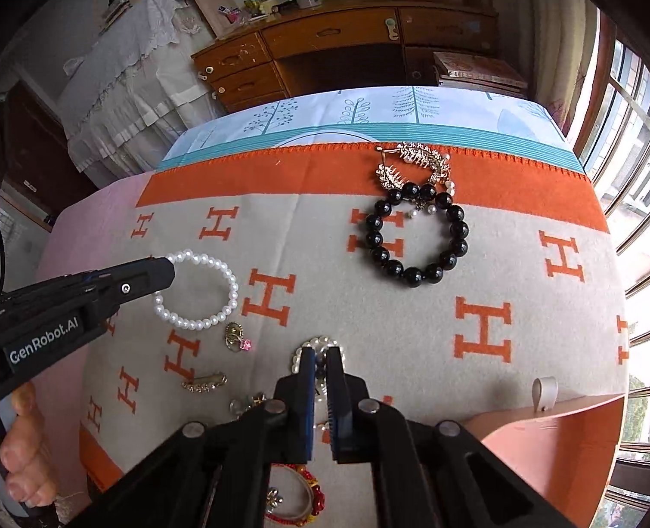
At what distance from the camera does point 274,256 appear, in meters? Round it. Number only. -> 0.23
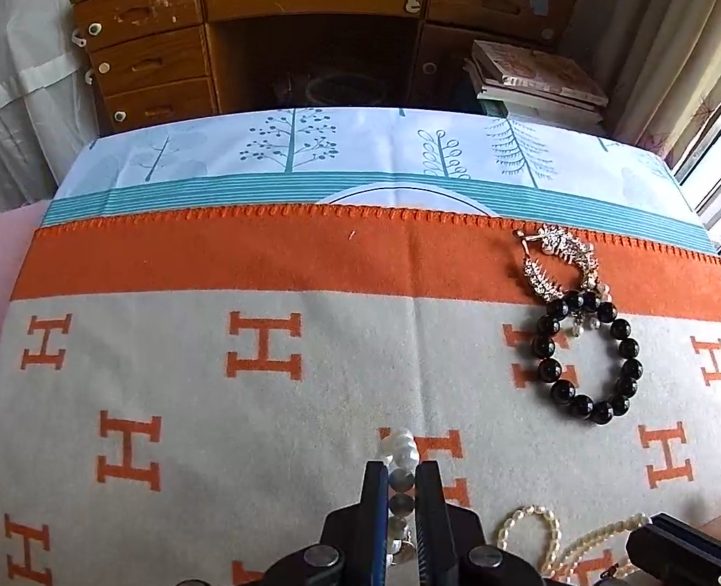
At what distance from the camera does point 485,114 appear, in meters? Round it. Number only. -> 0.73
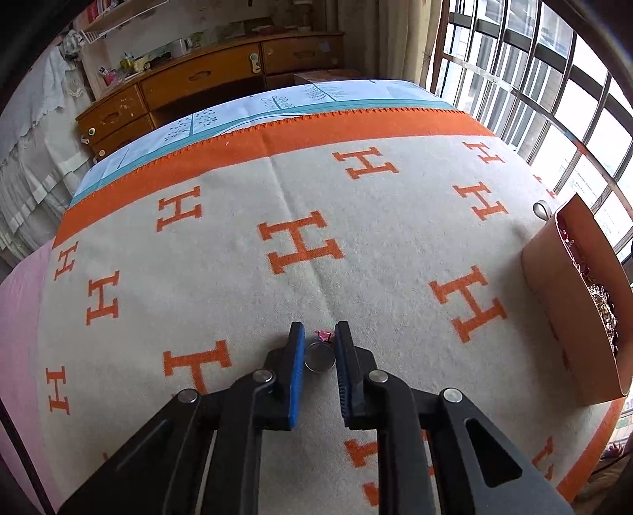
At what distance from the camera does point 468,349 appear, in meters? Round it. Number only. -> 0.12
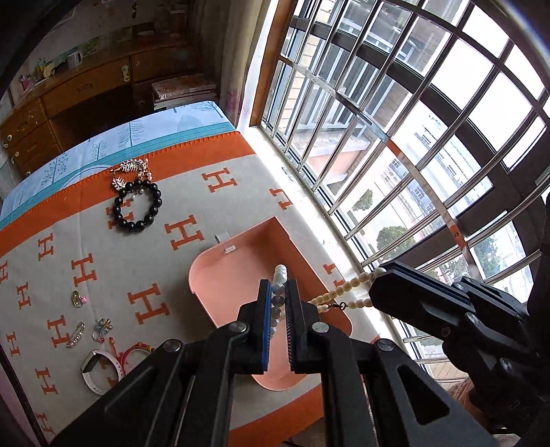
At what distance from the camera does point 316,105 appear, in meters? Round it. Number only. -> 0.65
